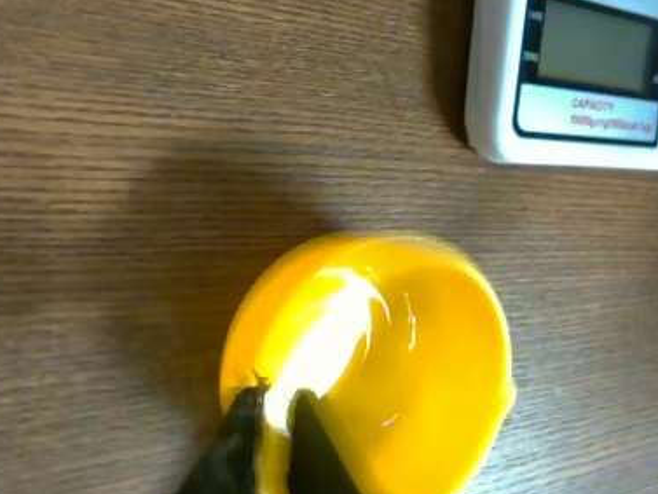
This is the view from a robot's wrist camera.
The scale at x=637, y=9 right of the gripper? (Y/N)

Y.

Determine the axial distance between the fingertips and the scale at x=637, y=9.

4.2in.

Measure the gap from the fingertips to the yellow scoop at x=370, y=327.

2.0in.

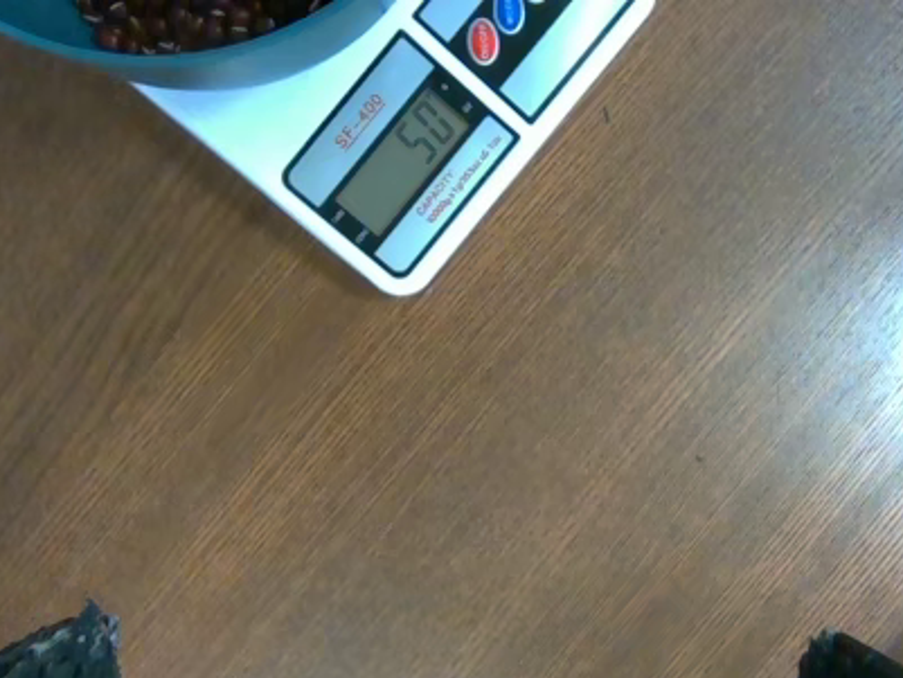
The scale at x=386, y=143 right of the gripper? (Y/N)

N.

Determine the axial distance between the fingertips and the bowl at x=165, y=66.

4.9in.

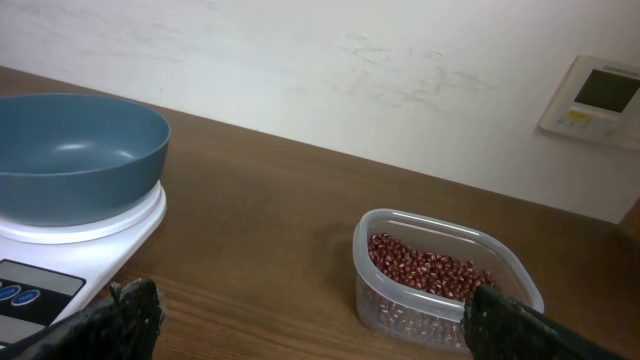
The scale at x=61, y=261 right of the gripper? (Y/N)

N.

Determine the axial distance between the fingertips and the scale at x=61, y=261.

5.3in.

